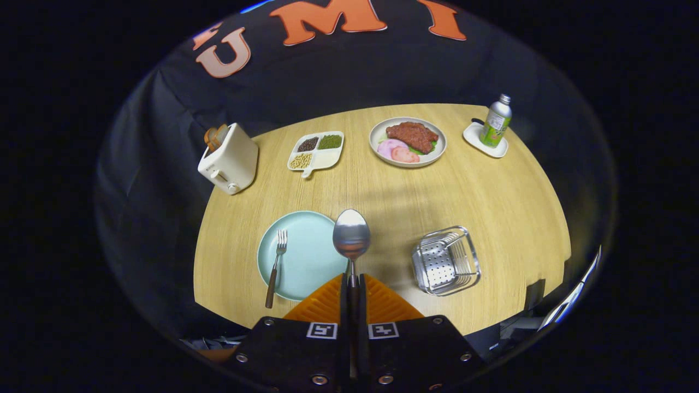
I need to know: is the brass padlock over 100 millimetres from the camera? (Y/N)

no brass padlock in view

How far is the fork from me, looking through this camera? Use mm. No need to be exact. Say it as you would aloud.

three hundred thirty-one millimetres

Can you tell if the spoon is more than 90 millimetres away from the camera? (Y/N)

Y

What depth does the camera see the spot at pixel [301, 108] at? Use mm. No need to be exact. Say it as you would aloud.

six hundred forty-four millimetres

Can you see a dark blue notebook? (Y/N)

N

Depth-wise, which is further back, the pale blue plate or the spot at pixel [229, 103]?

the spot at pixel [229, 103]

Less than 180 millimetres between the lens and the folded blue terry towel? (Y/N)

not in the image

